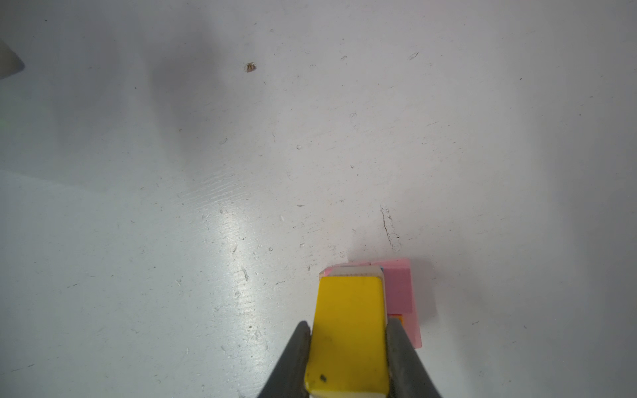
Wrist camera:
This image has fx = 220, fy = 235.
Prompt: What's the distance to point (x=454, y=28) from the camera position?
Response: Approx. 0.214 meters.

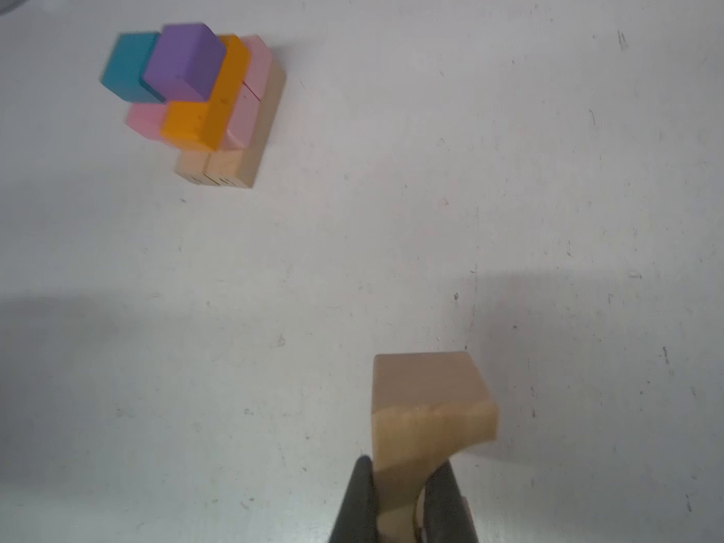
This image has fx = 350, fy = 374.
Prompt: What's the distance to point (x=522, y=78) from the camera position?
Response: Approx. 0.169 meters.

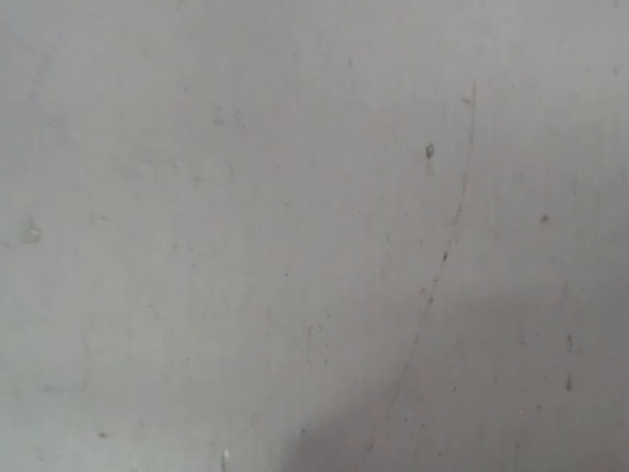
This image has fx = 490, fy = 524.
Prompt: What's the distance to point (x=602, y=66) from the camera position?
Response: Approx. 0.115 meters.

